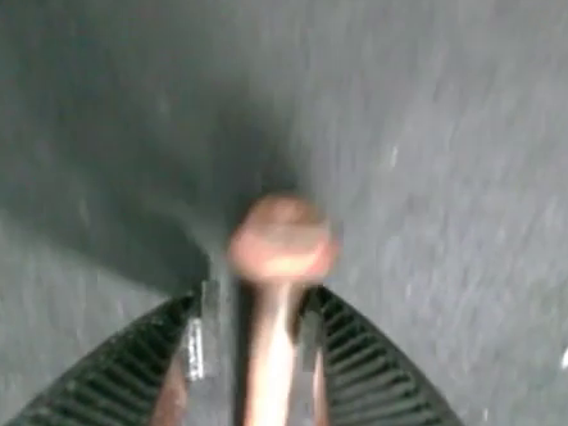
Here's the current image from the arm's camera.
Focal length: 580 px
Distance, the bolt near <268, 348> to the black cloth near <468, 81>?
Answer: approximately 67 millimeters
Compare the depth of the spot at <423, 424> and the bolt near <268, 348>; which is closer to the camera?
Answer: the spot at <423, 424>
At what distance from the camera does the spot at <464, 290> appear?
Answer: approximately 129 millimeters
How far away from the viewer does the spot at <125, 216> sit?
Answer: approximately 120 millimeters
